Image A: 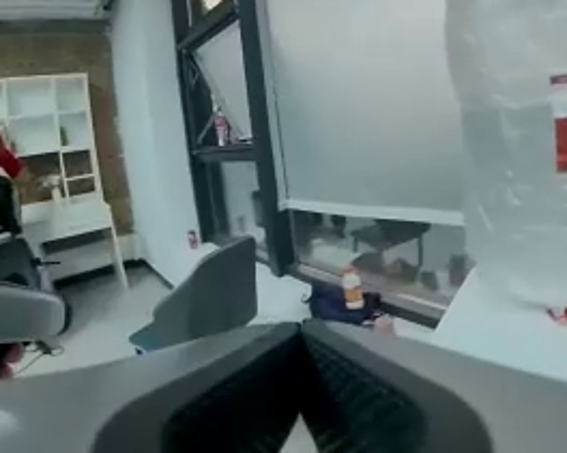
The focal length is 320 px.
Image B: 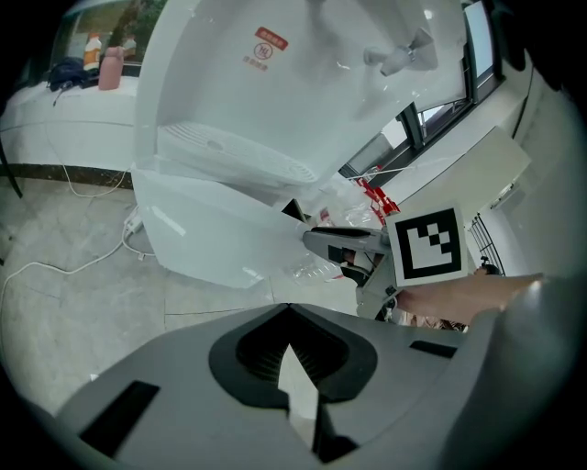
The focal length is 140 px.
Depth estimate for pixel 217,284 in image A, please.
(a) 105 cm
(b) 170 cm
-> a
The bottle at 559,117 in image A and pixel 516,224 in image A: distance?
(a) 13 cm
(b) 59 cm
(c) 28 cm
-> a
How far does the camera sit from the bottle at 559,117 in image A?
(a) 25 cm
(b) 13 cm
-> a
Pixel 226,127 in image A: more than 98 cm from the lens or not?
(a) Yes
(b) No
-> a
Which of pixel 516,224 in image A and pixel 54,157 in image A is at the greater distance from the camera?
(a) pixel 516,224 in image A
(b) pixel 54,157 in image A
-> b
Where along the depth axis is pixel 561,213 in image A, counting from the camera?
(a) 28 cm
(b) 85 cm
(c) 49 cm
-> a
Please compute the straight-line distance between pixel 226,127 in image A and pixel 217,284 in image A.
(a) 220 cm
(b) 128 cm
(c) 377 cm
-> b
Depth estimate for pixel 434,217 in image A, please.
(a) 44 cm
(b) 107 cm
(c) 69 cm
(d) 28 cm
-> b
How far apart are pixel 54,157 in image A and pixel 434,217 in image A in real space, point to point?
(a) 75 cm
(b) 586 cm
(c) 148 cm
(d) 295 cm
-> d
